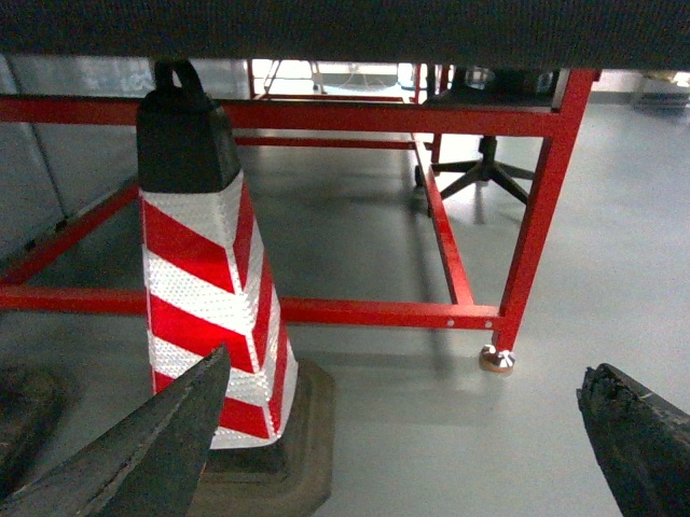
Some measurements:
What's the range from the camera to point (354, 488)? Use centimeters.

It's roughly 74 centimeters from the lens.

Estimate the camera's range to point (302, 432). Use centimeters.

I'd estimate 79 centimeters.

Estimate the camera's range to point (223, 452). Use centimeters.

70 centimeters, roughly.

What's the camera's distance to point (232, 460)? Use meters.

The depth is 0.70 meters.

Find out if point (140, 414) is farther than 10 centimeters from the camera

no

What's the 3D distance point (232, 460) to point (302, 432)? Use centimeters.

Estimated: 14 centimeters.

